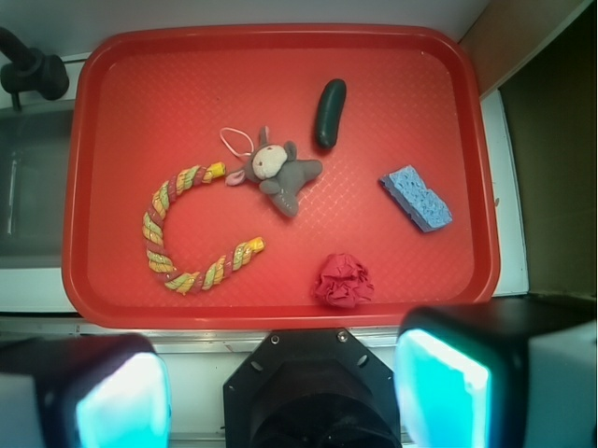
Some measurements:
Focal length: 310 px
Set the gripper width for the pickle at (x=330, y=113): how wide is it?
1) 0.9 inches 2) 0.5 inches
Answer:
1) 0.9 inches
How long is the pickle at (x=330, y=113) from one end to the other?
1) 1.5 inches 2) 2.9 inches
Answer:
2) 2.9 inches
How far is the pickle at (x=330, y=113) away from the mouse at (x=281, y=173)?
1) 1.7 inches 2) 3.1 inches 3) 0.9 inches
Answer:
2) 3.1 inches
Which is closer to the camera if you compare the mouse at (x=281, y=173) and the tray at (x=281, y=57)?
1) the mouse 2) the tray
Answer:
1) the mouse
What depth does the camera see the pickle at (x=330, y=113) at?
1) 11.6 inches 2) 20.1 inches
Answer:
1) 11.6 inches
